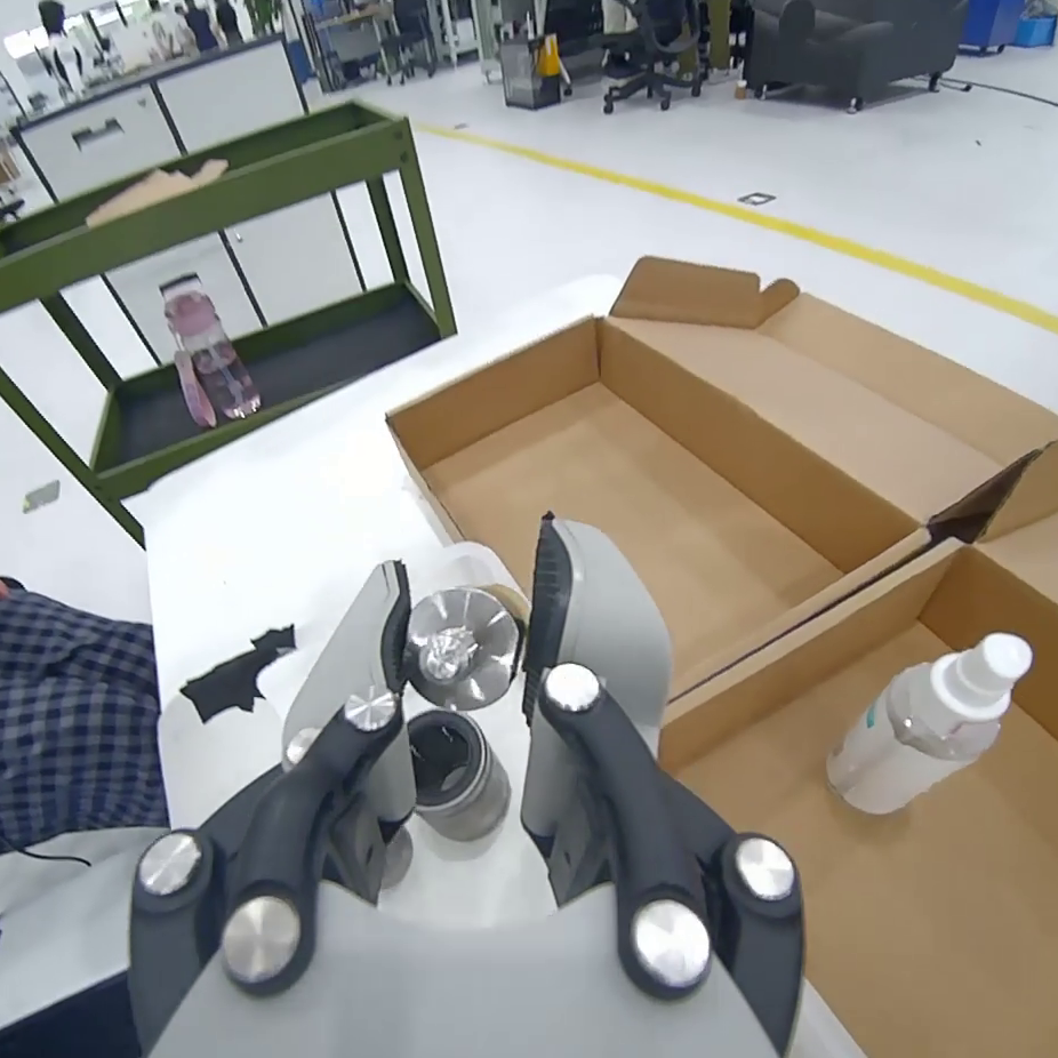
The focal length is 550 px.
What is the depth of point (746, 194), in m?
2.26
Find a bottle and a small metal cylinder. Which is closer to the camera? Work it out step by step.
Bottle: at (938, 714), depth ≈ 18.8 cm
Small metal cylinder: at (477, 794), depth ≈ 25.8 cm
Compare the depths: 18.8 < 25.8
Answer: bottle
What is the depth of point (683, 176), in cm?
251.5
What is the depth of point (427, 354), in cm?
62.7
